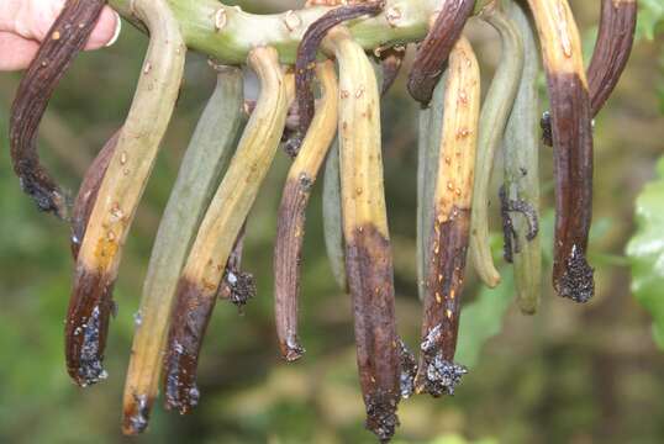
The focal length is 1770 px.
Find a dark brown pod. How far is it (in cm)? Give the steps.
Pixel: (90, 193)
Endpoints: (72, 254), (117, 131)
Apparent size = √((117 − 72)² + (254 − 131)²) = 131 px
Physical size ≈ 5.5 cm
Distance = focal length × physical size ÷ apparent size = 1770 × 5.5 ÷ 131 = 74.3 cm
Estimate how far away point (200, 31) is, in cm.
72.2
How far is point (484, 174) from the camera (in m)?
0.72
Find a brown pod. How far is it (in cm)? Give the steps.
Pixel: (449, 225)
Endpoints: (435, 395), (467, 40)
Apparent size = √((467 − 435)² + (395 − 40)²) = 356 px
Physical size ≈ 14.2 cm
Distance = focal length × physical size ÷ apparent size = 1770 × 14.2 ÷ 356 = 70.6 cm
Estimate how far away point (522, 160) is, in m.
0.74
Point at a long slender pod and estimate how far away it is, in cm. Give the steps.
Pixel: (179, 239)
Endpoints: (122, 429), (231, 69)
Apparent size = √((231 − 122)² + (429 − 69)²) = 376 px
Physical size ≈ 15.7 cm
Distance = focal length × physical size ÷ apparent size = 1770 × 15.7 ÷ 376 = 73.9 cm
